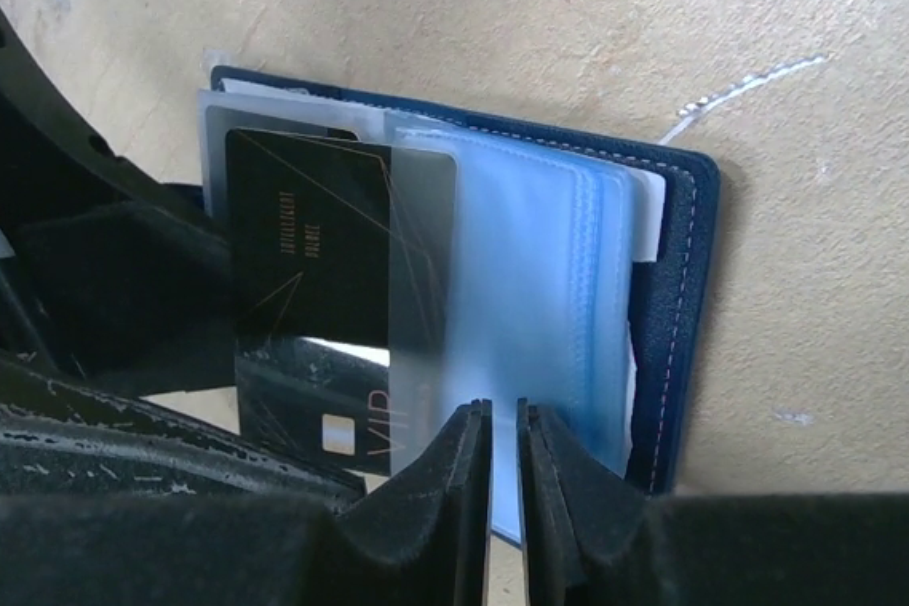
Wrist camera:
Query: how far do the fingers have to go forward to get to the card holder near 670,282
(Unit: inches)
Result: It's 0.4in.
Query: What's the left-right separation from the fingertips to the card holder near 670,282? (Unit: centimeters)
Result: 3.1cm to the right to line up with the card holder near 670,282.
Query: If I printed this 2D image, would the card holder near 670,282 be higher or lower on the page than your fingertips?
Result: The card holder near 670,282 is higher in the 2D image.
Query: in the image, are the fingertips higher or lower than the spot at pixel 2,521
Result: In the image, the fingertips appear higher than the spot at pixel 2,521.
